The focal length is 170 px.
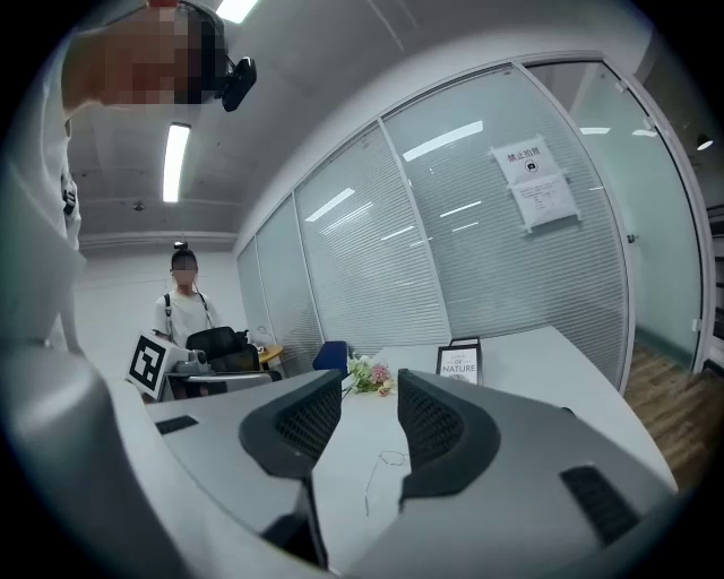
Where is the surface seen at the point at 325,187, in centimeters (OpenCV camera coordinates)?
(-37.0, -90.0, 139.3)

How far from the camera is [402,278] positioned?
1.071 m

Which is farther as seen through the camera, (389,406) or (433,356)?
(433,356)

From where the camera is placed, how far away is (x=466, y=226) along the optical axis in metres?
0.825

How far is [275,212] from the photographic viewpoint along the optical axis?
6.307ft

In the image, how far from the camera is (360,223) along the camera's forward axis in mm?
1212

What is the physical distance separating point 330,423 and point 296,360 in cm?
225.1

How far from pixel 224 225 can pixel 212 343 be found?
3.358m

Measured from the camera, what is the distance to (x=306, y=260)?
1.619 metres

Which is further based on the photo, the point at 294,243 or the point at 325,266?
the point at 294,243

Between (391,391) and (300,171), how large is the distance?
208.1cm

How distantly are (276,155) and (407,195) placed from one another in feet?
6.997

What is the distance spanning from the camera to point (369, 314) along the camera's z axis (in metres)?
1.245

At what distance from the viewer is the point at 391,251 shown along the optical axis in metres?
1.092

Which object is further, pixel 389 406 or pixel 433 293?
pixel 433 293

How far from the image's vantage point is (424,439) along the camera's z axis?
0.246 ft

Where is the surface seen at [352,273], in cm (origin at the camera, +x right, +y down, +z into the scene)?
(-10.7, -10.8, 130.1)

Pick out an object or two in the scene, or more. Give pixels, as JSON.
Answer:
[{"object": "glasses", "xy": [385, 459]}, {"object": "person", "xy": [186, 305]}]
